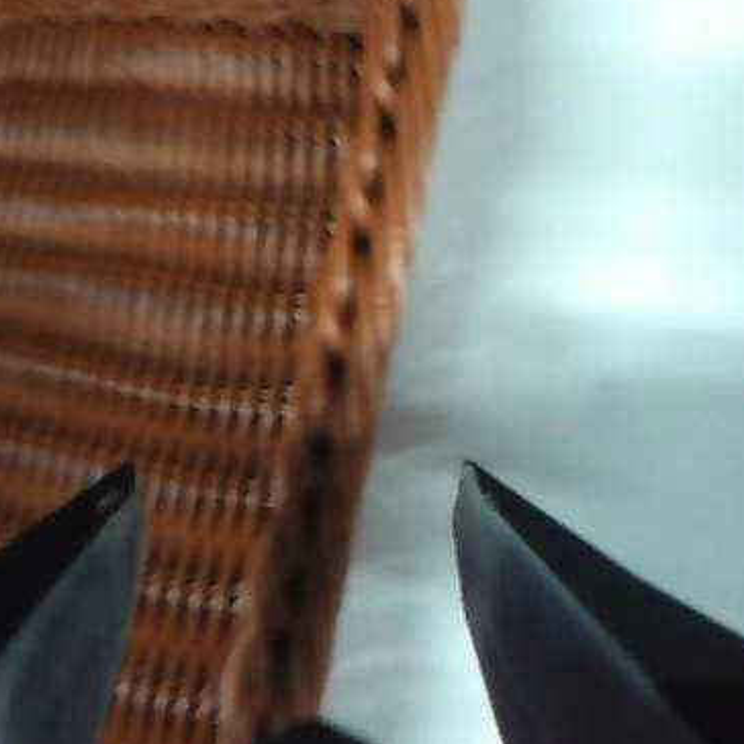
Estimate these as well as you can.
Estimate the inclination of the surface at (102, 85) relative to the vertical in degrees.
89°.
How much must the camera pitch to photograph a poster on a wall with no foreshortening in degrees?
70°.
